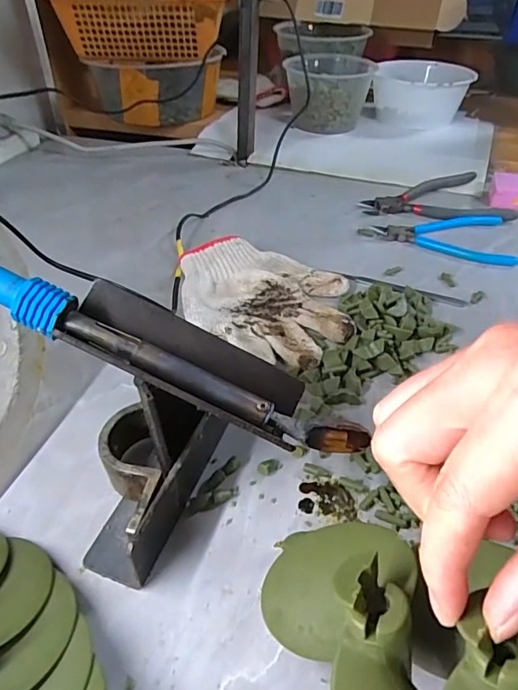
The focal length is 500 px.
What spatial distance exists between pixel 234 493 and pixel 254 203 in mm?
432

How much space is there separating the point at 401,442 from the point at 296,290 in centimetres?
31.0

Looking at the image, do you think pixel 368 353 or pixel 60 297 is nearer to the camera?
pixel 60 297

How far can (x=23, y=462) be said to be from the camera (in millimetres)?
328

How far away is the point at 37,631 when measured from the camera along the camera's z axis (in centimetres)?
22.5

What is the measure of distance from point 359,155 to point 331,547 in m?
0.644

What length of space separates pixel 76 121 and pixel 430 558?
0.983 metres

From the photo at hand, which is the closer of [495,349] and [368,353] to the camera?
[495,349]

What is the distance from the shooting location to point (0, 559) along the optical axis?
0.260 m

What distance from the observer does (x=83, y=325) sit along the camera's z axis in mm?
261

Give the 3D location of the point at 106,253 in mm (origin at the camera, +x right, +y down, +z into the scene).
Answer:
(-169, -101, 546)

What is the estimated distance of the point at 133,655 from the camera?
243 millimetres

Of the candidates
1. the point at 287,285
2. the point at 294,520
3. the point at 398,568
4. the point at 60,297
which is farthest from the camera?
the point at 287,285

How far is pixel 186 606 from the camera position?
0.260m

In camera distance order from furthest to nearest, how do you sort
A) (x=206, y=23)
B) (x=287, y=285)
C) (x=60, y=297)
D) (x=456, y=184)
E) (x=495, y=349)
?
(x=206, y=23)
(x=456, y=184)
(x=287, y=285)
(x=60, y=297)
(x=495, y=349)

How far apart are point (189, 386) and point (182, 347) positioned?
28mm

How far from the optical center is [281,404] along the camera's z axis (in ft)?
0.939

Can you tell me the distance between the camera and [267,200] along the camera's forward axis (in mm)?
650

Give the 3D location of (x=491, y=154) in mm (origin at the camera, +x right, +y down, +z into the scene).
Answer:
(338, -277, 720)

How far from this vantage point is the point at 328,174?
0.704 metres

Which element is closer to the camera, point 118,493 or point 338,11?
point 118,493

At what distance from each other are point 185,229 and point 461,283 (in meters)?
0.308

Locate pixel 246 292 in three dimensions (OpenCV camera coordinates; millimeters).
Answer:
(-12, -49, 468)
